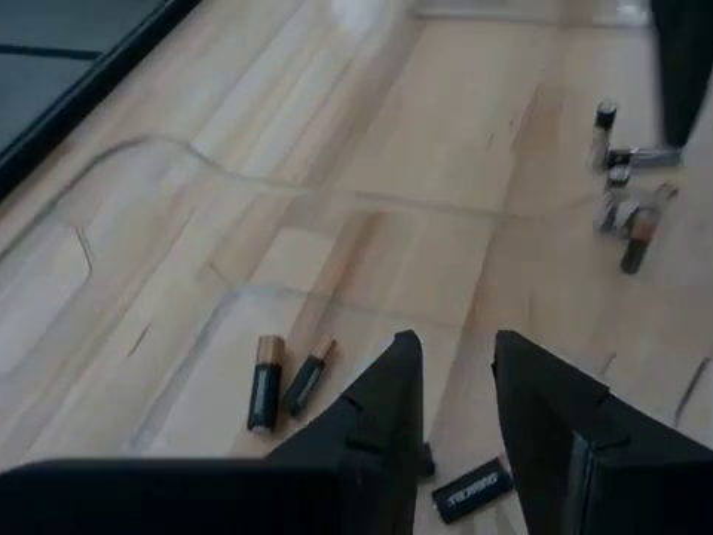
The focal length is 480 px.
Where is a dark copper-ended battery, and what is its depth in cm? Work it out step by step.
Location: (265, 388)
Opposite edges: (260, 433), (273, 336)
Size in pixels = sqrt((273 - 260)^2 + (433 - 336)^2) = 98 px
True size: about 4.9 cm
Distance from the camera = focal length * true size / size in pixels = 480 * 4.9 / 98 = 24.0 cm
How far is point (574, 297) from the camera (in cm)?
25.4
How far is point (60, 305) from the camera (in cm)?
31.1
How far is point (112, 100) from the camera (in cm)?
44.3
